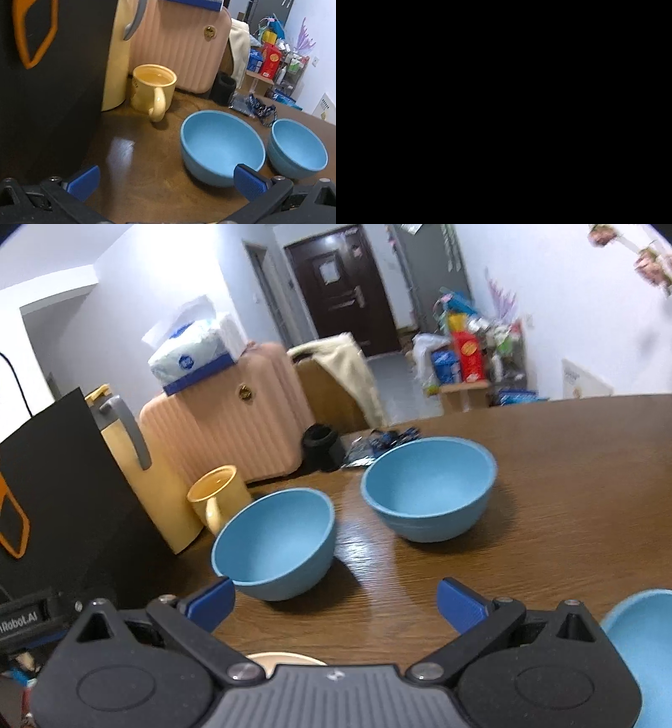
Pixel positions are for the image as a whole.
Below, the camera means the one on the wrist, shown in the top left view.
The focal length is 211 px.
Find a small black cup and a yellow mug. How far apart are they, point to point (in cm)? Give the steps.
Small black cup: at (223, 92), depth ≈ 54.1 cm
Yellow mug: at (154, 89), depth ≈ 42.9 cm
Difference in the image plane ≈ 17.2 cm
Depth difference = 54.1 - 42.9 = 11.2 cm
Straight-line distance = √(difference in the image plane² + depth difference²) = √(17.2² + 11.2²) = 20.5 cm
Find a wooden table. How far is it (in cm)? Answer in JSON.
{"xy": [140, 160], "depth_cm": 37.0}
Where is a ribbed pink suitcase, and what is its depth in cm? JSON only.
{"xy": [176, 50], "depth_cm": 50.0}
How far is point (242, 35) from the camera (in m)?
0.709
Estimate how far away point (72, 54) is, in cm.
20.7
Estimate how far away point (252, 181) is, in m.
0.113
